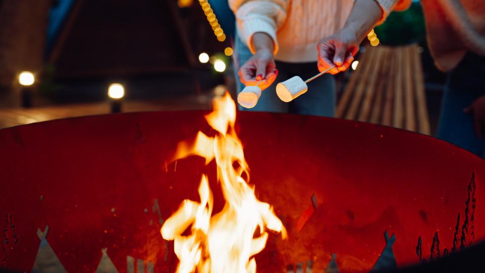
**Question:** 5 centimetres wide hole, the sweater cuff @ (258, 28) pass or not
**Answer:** no

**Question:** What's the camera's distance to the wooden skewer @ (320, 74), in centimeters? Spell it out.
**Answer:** one hundred thirty-two centimetres

